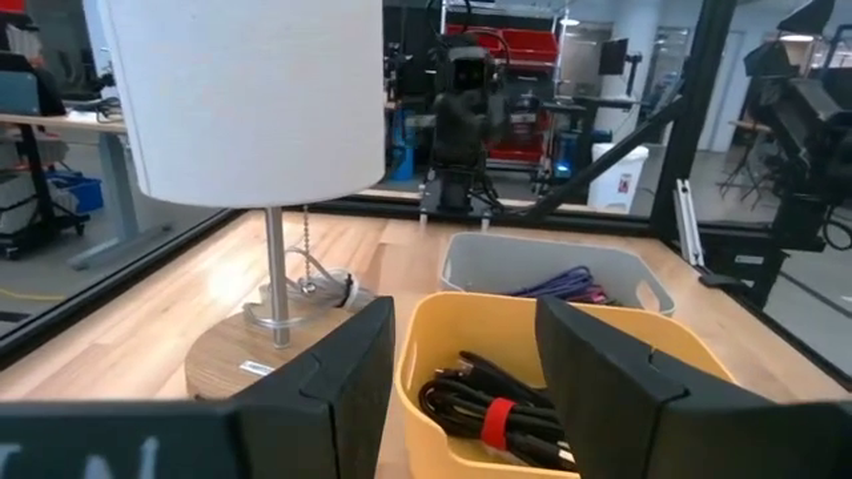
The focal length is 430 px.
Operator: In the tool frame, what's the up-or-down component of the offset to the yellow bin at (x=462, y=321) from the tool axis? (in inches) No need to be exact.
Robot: 5 in down.
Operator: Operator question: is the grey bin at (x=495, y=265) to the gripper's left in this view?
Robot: No.
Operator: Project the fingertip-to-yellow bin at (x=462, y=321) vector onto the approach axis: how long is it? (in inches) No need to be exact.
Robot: About 8 in.
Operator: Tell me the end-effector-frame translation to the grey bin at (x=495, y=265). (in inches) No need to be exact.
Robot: 2 in right, 5 in down and 14 in forward.
